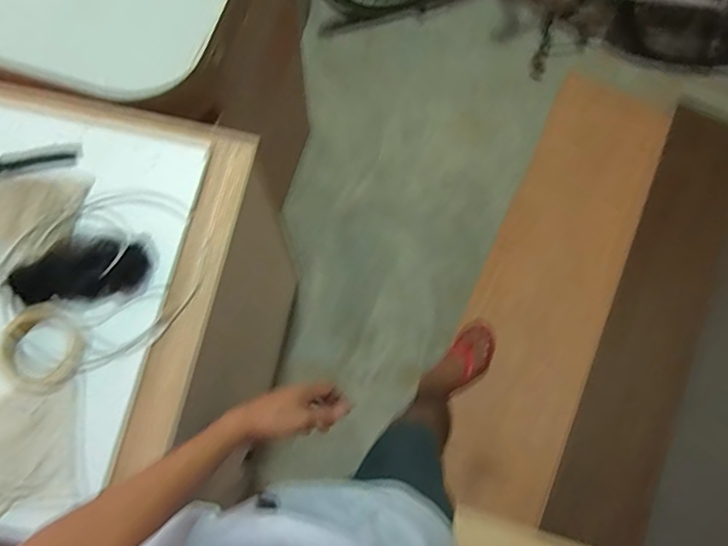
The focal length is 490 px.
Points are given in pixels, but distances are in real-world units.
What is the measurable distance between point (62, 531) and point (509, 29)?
2068 millimetres

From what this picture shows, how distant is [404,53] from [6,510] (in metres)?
1.678

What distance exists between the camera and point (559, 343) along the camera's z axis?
4.739 feet

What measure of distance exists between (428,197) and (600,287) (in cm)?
62.0

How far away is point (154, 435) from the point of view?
0.626 metres

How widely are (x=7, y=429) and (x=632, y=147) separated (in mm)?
1823

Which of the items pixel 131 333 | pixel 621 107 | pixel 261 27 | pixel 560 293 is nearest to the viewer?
pixel 131 333

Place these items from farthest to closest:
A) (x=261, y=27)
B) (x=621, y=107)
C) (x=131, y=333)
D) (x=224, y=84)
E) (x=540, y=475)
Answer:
(x=621, y=107) → (x=540, y=475) → (x=261, y=27) → (x=224, y=84) → (x=131, y=333)

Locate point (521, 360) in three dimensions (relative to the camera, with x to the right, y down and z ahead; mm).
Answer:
(473, 261, 1431)

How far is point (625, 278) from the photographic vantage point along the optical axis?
1.561 metres

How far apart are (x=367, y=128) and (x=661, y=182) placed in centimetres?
104.5

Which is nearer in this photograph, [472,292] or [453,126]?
[472,292]

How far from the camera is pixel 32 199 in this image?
0.669 meters

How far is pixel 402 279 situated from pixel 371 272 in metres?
0.099

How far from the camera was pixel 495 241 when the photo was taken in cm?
157.1

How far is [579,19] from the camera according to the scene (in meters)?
1.786

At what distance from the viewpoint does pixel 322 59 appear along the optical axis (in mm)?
1733

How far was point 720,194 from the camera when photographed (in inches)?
65.85

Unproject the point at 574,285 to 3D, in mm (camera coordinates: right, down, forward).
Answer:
(667, 39, 1506)

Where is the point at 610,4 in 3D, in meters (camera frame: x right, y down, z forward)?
(0.882, -0.957, 1.698)

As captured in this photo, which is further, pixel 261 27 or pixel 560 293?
pixel 560 293

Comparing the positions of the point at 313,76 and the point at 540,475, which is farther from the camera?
the point at 313,76

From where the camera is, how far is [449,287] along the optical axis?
151.6 centimetres
